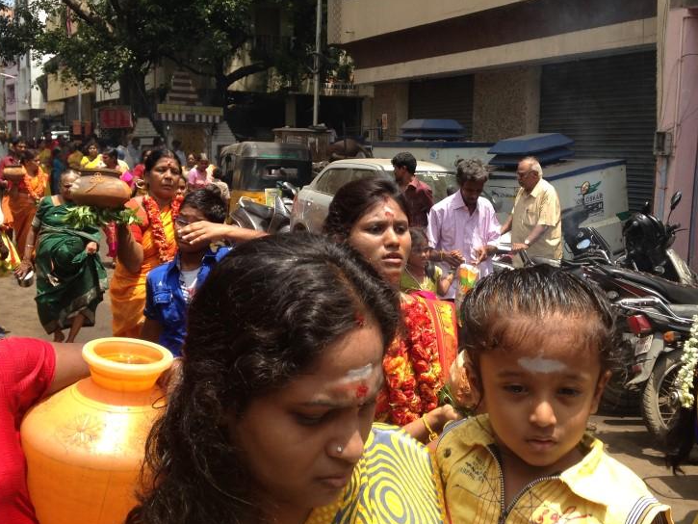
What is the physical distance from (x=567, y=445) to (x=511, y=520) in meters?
0.17

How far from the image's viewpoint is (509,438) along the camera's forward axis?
4.85 ft

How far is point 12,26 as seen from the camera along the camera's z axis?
21.7 meters

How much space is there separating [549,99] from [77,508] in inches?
494

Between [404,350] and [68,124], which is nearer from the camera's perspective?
[404,350]

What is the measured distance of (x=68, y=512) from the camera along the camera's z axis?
5.47 feet

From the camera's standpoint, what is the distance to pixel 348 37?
18.0 meters

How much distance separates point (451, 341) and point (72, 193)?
1.68 m

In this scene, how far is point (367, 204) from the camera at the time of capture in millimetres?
2493

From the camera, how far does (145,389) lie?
68.2 inches

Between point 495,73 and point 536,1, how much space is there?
228 centimetres

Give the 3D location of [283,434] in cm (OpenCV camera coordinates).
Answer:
(-9, 23, 107)

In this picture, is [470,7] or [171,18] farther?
[171,18]

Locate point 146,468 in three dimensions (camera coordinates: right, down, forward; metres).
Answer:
(-0.32, 0.33, 1.29)

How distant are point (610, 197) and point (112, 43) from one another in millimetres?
15278

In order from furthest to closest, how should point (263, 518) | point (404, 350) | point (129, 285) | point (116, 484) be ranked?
point (129, 285)
point (404, 350)
point (116, 484)
point (263, 518)

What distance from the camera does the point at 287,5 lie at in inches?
884

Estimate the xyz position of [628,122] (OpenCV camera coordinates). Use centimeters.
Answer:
(404, -201, 1124)

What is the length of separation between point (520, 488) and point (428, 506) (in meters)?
0.22

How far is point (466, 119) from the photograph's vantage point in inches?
609

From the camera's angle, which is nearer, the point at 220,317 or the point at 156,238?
the point at 220,317

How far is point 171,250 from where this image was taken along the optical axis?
4.49m

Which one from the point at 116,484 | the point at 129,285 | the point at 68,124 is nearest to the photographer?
the point at 116,484
